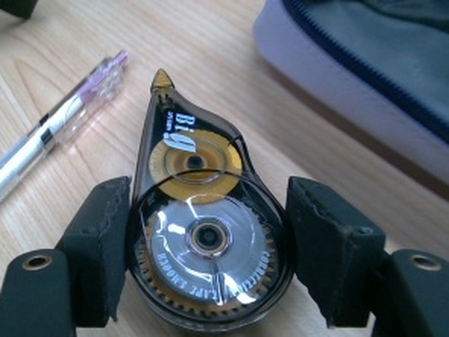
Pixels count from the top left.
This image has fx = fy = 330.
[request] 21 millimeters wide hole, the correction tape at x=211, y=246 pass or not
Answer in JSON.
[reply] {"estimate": false}
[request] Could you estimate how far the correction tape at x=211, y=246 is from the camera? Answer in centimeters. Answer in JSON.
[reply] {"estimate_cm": 8.6}
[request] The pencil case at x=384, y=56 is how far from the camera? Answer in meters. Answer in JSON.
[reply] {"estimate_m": 0.155}
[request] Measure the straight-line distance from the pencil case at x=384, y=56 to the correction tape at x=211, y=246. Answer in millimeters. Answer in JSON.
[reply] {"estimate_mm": 136}
